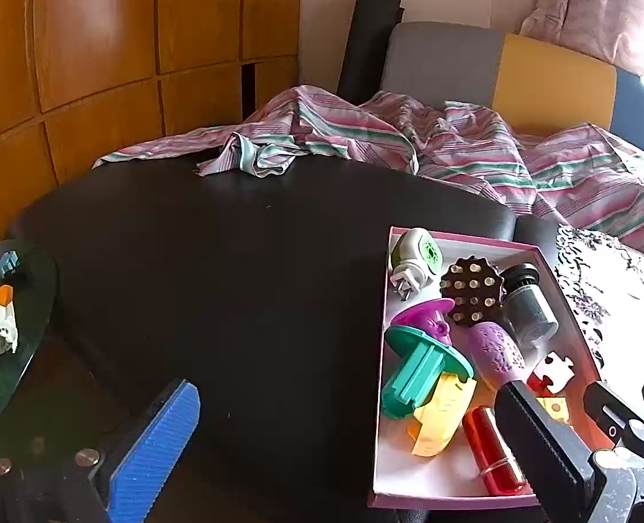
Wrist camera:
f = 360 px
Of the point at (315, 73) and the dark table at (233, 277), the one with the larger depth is the point at (315, 73).
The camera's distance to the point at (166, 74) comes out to 90 centimetres.
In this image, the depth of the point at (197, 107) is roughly 107 centimetres.
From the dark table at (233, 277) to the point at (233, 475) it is 22 centimetres.
